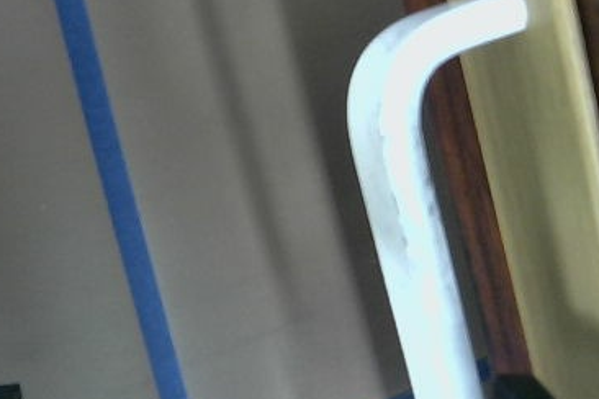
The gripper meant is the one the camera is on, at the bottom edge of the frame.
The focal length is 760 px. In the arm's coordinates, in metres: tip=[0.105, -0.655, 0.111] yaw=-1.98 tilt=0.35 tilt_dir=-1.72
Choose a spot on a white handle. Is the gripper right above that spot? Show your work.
White handle: at (398, 219)
Going straight down, the gripper lands at: (124, 284)
Gap right in the image ≈ 0.011 m
Gap up in the image ≈ 0.042 m
Image right, in the arm's axes = (cos(yaw), sin(yaw)) = (cos(-1.98), sin(-1.98)) = (-0.398, -0.917)
Image up, in the arm's axes = (-sin(yaw), cos(yaw)) = (0.917, -0.398)
Move = gap right × image right + gap up × image up = 0.011 × (-0.398, -0.917) + 0.042 × (0.917, -0.398) = (0.034, -0.027) m
Goal = tip + move = (0.105, -0.655) + (0.034, -0.027) = (0.139, -0.682) m
Length of the move = √(0.034² + (-0.027)²) = 0.043 m
Lined up (within 0.02 m)? 0.043 ≥ 0.02, so no
